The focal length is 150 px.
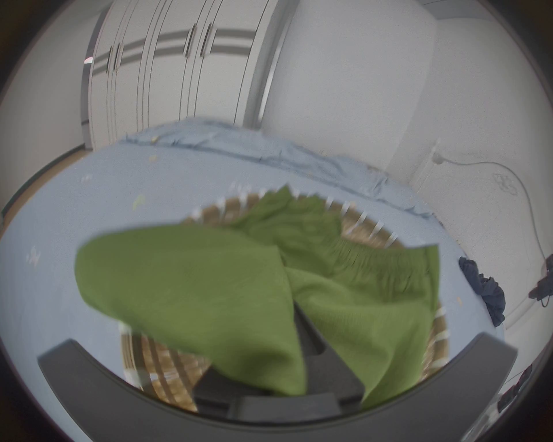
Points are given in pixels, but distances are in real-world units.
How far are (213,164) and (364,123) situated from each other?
1.60 meters

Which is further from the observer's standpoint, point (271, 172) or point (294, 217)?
point (271, 172)

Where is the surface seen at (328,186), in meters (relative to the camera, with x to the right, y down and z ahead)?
(0.176, -0.116, 0.479)

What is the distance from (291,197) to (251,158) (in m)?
0.36

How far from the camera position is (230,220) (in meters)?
0.15

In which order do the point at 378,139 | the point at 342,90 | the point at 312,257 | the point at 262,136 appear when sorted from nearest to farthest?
the point at 312,257
the point at 262,136
the point at 342,90
the point at 378,139

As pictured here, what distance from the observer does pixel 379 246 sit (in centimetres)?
17.7

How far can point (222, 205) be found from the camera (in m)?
0.14

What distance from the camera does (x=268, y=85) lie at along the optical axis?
1.02 metres

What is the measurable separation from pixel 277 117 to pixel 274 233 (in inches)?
56.99

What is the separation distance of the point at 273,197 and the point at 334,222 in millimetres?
79

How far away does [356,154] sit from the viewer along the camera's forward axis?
1.42 metres

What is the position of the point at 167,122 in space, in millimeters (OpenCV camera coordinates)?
(-766, -697, 784)

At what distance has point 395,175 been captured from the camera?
136.4cm

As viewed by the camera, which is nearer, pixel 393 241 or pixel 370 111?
pixel 393 241

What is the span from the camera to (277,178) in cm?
41.1

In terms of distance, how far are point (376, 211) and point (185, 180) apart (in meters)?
0.56

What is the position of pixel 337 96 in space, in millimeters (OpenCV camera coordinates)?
(570, -1169, 1088)

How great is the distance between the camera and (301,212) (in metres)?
0.17

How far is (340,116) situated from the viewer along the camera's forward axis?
3.930 feet

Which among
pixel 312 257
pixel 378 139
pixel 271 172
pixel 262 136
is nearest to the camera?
pixel 312 257

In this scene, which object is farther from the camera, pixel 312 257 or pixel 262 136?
pixel 262 136

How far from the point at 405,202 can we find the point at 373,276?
72.2 cm
